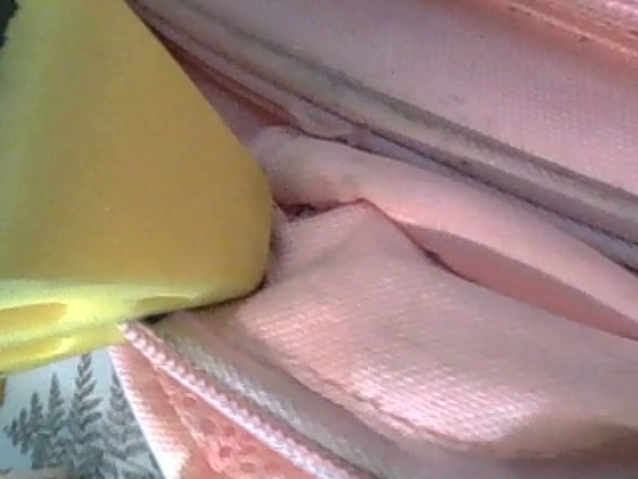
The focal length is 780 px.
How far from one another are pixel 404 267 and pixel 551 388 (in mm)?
21

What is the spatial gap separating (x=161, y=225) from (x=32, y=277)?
1.5cm

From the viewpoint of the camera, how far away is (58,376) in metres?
0.282

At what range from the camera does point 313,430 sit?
7.9 cm

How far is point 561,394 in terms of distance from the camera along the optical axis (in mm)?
70

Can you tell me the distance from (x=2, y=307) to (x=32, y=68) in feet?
0.065

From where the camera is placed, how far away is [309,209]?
97 mm

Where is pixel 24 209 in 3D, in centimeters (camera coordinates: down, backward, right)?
(-0.2, -6.6, -2.3)

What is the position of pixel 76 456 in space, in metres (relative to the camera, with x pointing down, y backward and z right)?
(0.072, -0.270, -0.080)

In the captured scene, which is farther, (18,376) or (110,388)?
(18,376)

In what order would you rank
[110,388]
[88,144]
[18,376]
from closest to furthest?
1. [88,144]
2. [110,388]
3. [18,376]

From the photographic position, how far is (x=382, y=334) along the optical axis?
80 millimetres

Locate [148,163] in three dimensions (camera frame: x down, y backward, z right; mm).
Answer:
(-7, -76, -16)

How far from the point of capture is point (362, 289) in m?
0.083

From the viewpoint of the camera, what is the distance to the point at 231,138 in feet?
0.290

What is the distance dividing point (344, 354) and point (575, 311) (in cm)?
2.4

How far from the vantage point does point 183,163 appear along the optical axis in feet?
0.266

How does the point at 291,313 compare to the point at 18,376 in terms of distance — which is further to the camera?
the point at 18,376

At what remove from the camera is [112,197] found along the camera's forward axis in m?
0.072

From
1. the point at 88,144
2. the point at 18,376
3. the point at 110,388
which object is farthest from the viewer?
the point at 18,376

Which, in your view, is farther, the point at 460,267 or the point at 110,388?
the point at 110,388

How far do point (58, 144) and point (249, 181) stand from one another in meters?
0.026

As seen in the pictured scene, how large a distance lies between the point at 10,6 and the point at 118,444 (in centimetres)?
21.1
